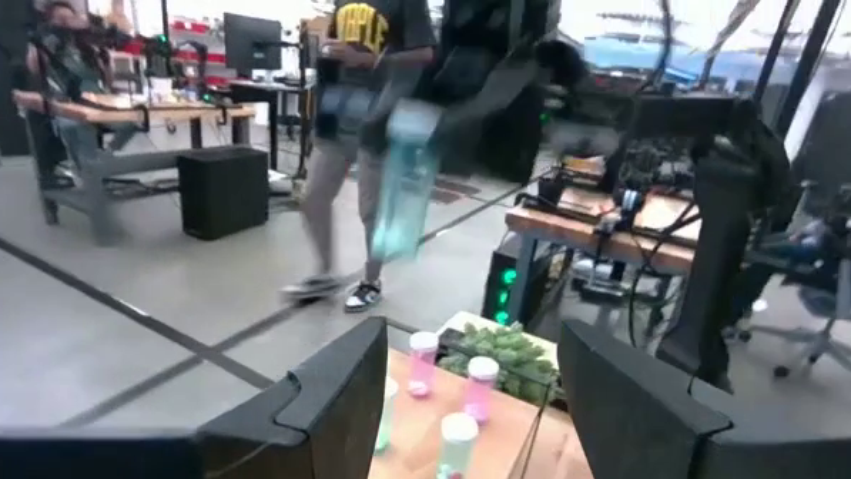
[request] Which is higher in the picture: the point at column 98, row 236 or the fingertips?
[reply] the point at column 98, row 236
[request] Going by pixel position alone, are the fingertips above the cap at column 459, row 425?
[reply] yes
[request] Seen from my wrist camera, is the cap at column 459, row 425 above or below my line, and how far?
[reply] down by 17.6 centimeters
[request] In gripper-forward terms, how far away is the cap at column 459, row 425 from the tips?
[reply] 18.3 centimeters
